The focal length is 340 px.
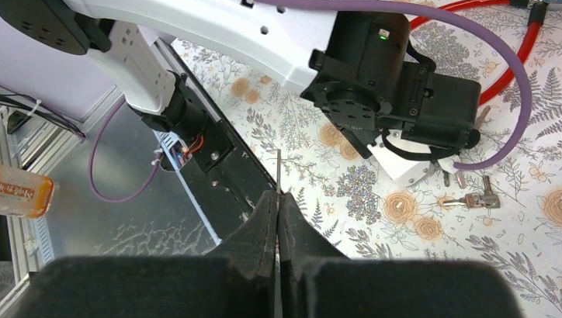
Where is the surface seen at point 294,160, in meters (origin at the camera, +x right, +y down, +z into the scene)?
(0.021, 0.003, 0.520)

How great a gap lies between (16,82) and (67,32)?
1.915 feet

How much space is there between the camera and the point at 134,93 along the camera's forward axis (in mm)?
433

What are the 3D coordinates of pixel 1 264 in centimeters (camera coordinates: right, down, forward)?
(-169.2, 63.8, 201.6)

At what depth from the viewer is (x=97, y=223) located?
671mm

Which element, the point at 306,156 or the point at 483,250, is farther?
the point at 306,156

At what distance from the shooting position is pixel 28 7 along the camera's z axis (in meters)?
0.229

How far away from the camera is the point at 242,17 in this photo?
217 millimetres

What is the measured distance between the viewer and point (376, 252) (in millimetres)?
424

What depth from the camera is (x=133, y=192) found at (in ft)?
2.143

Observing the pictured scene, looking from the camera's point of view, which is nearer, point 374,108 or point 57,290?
point 57,290

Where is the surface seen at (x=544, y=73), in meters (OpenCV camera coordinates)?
(0.322, -0.105, 0.405)

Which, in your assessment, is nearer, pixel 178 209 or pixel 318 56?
pixel 318 56

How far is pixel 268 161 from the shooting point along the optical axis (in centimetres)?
54.1

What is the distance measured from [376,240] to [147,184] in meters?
0.439

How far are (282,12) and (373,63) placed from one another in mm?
71

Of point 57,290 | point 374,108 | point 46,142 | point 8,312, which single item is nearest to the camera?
point 57,290

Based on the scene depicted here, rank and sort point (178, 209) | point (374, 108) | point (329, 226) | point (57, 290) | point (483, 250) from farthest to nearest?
point (178, 209), point (329, 226), point (483, 250), point (374, 108), point (57, 290)

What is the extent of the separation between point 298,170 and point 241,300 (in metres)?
0.467

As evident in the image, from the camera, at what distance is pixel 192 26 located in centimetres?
22.8

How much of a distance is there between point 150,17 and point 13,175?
26.81 inches

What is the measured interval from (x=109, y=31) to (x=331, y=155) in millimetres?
319

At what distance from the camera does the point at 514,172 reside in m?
0.386
